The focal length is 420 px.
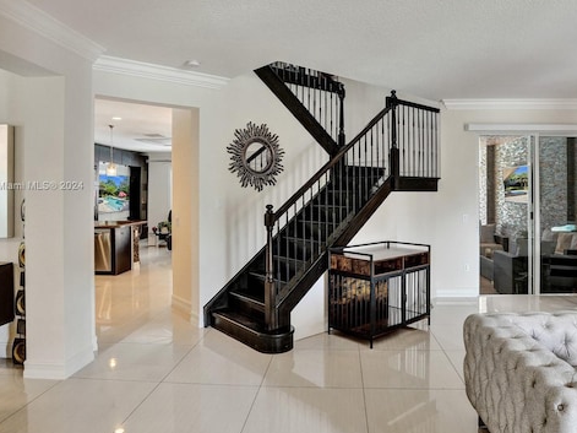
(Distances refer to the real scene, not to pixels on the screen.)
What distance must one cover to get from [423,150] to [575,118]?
2.18 metres

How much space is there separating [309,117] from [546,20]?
309cm

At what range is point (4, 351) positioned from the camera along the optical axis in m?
4.12

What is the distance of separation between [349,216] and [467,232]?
2.17 meters

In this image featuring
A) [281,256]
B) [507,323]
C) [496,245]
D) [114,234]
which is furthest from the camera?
[114,234]

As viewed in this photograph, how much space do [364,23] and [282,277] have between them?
286 centimetres

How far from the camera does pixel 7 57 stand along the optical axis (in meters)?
2.98

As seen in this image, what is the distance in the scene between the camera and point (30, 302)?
3.63 metres

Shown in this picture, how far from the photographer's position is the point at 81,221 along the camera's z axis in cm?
379

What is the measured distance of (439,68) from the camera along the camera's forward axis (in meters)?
4.26

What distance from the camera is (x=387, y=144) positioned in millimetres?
6074

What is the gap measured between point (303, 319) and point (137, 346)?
1.65 m

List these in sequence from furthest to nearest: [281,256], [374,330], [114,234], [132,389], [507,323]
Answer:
[114,234], [281,256], [374,330], [132,389], [507,323]

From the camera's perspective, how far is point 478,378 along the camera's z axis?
240cm

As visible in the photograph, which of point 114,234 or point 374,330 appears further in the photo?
point 114,234

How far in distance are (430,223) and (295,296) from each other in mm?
2599

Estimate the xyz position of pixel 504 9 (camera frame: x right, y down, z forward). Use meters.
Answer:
(1.56, -1.49, 2.80)

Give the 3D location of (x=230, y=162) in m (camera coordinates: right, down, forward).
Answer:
(-0.67, -0.65, 4.96)

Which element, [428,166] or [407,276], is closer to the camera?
[407,276]

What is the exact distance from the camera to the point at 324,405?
9.92 feet

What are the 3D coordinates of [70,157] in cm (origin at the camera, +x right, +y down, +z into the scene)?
(-181, -50, 358)

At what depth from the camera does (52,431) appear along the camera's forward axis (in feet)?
9.32
